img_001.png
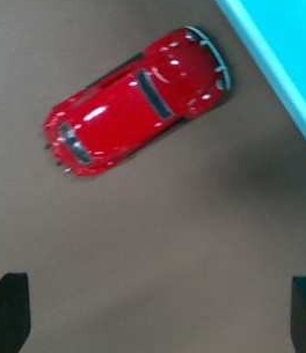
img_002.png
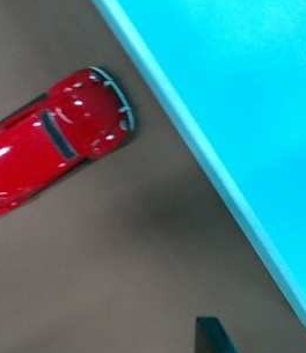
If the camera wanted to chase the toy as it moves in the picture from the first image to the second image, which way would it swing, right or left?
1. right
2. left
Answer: 2
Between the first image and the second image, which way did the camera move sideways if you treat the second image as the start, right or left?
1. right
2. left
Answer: 2
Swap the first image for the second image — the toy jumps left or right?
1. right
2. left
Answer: 2
